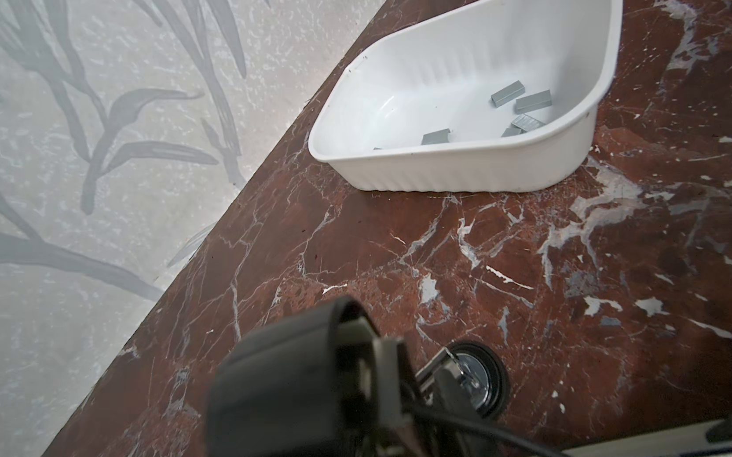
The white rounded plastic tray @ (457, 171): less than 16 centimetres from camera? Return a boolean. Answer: false
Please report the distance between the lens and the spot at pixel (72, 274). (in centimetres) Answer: 40.6
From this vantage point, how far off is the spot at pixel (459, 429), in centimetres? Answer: 6.4
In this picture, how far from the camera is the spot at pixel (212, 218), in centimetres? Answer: 49.8
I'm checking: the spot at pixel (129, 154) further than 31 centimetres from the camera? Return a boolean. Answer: true
